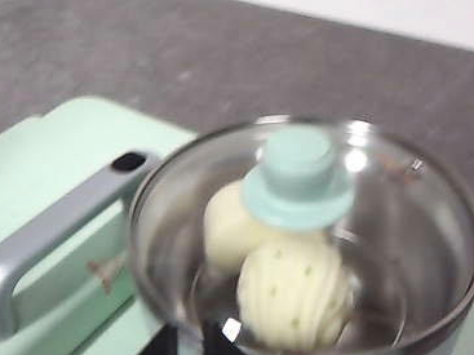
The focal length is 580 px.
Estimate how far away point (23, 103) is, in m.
0.644
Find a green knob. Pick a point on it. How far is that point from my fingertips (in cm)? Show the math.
Where the fingertips would meet: at (191, 343), depth ≈ 12.3 cm
Green knob: at (298, 189), depth ≈ 24.0 cm
Forward = object depth − fingertip depth = 24.0 − 12.3 = 11.7 cm
Right of the fingertips ≈ 4.5 cm
Down from the fingertips ≈ -3.5 cm
Distance = √(forward² + right² + down²) = √(11.7² + 4.5² + (-3.5)²) = 13.0 cm
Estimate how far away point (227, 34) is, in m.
0.731
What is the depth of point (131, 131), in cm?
43.0
